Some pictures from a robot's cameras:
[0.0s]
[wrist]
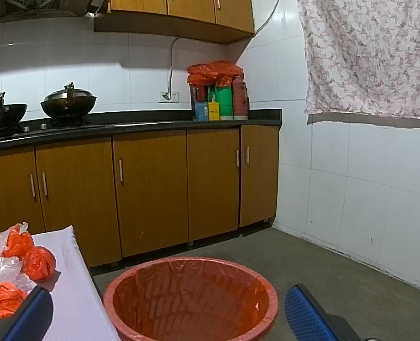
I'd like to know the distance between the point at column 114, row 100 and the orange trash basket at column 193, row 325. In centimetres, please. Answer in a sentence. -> Between the point at column 114, row 100 and the orange trash basket at column 193, row 325, the distance is 165.4 centimeters.
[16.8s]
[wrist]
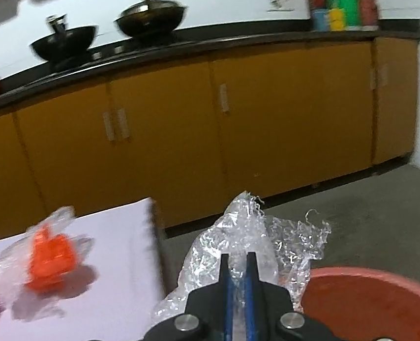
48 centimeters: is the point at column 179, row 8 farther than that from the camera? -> yes
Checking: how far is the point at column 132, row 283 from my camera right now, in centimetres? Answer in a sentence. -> The point at column 132, row 283 is at a depth of 34.7 centimeters.
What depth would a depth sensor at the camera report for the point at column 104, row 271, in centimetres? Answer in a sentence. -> The distance from the camera to the point at column 104, row 271 is 38.0 centimeters.
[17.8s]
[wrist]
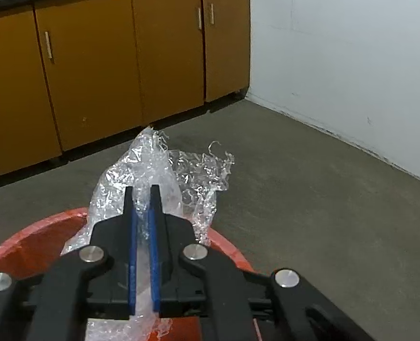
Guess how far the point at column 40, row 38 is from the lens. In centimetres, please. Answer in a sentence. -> The point at column 40, row 38 has a depth from the camera of 87.8 centimeters.
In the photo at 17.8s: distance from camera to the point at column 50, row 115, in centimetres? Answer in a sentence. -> The depth of the point at column 50, row 115 is 105.4 centimeters.
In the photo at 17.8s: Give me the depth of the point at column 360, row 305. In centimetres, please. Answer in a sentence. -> The range from the camera to the point at column 360, row 305 is 71.1 centimeters.
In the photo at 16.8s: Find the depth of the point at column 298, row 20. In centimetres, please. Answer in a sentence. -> The point at column 298, row 20 has a depth from the camera of 162.8 centimeters.
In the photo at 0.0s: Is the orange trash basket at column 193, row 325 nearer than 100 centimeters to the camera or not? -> yes
